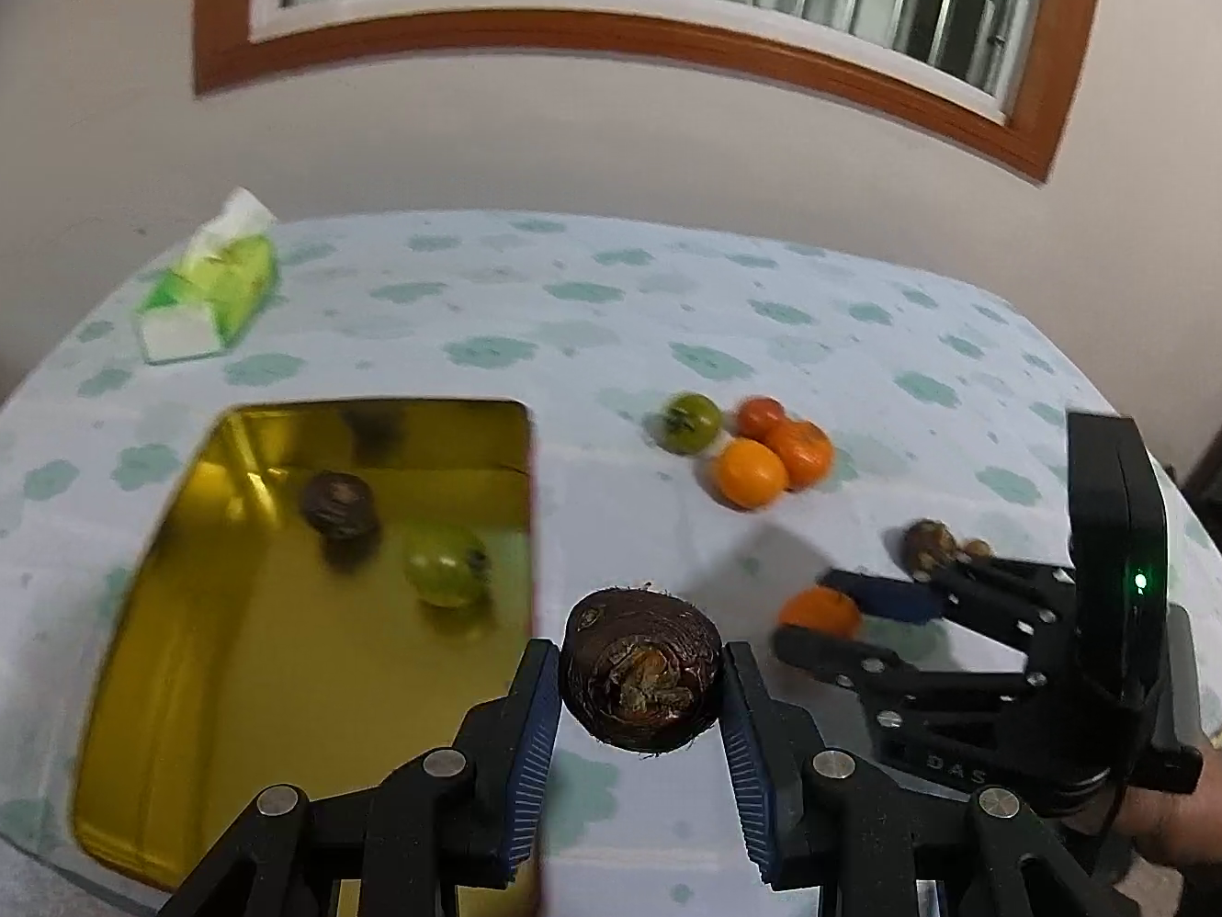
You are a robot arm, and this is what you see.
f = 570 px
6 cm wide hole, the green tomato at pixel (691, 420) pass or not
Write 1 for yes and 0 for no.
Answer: 1
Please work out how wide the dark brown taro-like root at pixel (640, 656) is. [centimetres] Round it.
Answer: 3 cm
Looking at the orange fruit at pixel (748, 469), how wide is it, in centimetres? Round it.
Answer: 4 cm
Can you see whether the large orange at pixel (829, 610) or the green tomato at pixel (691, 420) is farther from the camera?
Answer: the green tomato
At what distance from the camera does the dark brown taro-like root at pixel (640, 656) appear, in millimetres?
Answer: 104 mm
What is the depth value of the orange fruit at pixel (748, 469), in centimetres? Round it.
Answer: 30 cm
